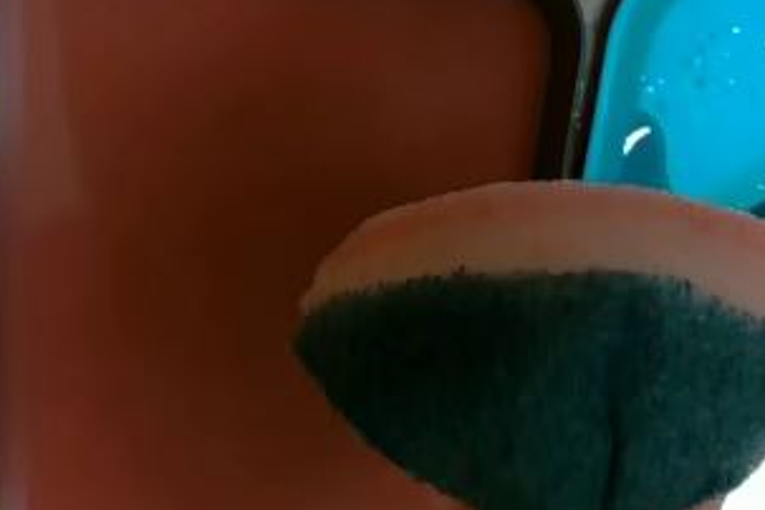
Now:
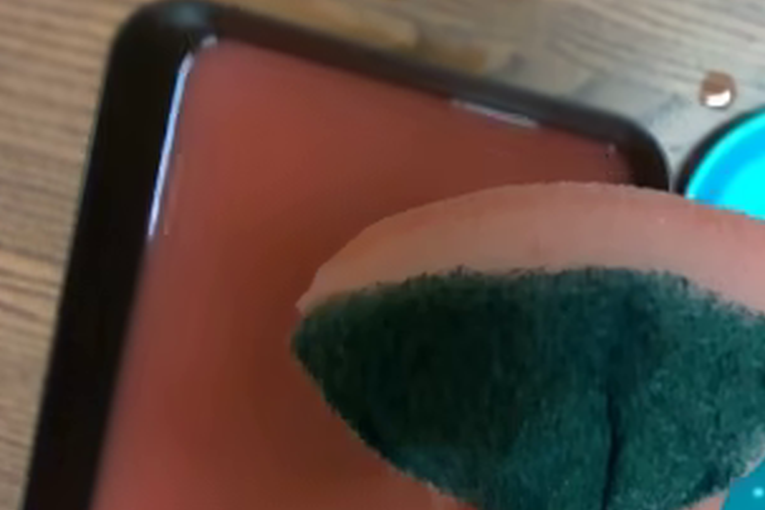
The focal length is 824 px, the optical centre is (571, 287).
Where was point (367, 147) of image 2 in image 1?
[223, 22]
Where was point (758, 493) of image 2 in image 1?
hidden
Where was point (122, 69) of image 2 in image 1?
out of view
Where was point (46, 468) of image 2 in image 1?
out of view
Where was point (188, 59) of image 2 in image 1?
out of view
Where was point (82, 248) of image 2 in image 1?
out of view
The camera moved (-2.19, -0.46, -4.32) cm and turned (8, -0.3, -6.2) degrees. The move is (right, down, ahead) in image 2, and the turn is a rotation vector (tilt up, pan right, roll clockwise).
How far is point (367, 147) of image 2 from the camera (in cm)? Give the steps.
Match in image 1: (223, 22)
Lens distortion: small
With the camera's turn undone = (223, 22) rotated by (-8, 0.3, 6.2) degrees = (264, 111)
Shift in x = 264 - 367 = -103 px
Pixels from centre = 264 - 571 = -307 px
Depth = (focal length · move right - pixels from centre · move ahead) / shift = (824 · (-2.19) - (-307) · (-4.32)) / (-103) = (-1804.56 - 1326.24) / (-103) = -3130.8 / (-103) = 30.4 cm
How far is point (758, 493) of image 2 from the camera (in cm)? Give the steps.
Match in image 1: hidden, so can't triangulate
Depth ≈ 32.1 cm
